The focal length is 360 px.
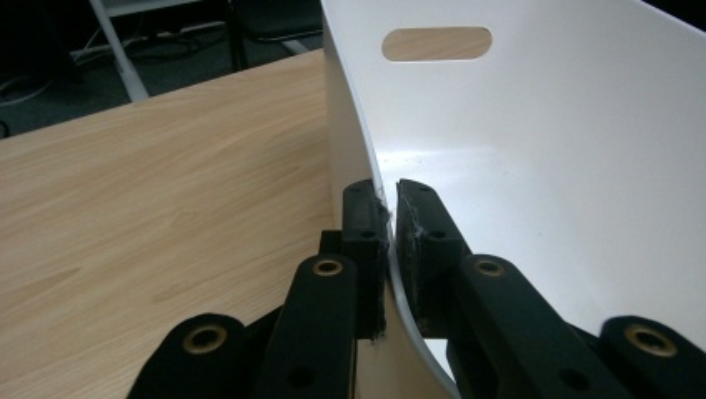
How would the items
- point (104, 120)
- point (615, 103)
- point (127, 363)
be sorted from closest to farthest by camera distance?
point (127, 363)
point (615, 103)
point (104, 120)

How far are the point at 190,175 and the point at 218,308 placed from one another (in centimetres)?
13.3

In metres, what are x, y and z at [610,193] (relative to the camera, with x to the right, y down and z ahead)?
(0.174, -0.004, 0.243)

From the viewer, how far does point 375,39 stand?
26.2 centimetres

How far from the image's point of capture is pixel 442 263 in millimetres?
77

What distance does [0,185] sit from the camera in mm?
296

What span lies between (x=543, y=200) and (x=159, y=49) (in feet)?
6.55

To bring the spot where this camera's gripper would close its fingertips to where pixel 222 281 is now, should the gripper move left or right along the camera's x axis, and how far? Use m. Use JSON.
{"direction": "left", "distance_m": 0.096}

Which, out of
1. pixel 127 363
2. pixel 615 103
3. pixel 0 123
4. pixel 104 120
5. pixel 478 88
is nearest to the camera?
pixel 127 363

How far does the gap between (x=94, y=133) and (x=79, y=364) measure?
0.23 meters

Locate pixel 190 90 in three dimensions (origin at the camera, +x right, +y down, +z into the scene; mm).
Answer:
(-183, -123, 404)

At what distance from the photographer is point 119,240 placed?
0.856 ft

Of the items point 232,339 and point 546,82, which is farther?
point 546,82

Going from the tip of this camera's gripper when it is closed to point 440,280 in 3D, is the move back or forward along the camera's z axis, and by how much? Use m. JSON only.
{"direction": "back", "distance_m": 0.035}

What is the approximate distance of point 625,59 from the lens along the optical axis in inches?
8.91

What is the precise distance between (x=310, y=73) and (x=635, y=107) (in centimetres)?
32.3

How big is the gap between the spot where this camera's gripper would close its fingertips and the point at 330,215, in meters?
0.17

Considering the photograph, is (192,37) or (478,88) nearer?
(478,88)

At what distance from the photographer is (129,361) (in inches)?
8.00

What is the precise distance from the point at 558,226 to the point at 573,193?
0.03m

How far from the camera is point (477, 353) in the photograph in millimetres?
65

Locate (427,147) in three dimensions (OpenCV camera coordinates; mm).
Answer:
(65, -47, 316)

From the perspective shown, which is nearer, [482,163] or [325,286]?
[325,286]

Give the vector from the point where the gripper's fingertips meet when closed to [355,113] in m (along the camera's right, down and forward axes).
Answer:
(-0.009, -0.039, 0.020)

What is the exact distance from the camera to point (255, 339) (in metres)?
0.06

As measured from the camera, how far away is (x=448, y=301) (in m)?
0.08

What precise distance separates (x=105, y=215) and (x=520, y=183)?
0.33 metres
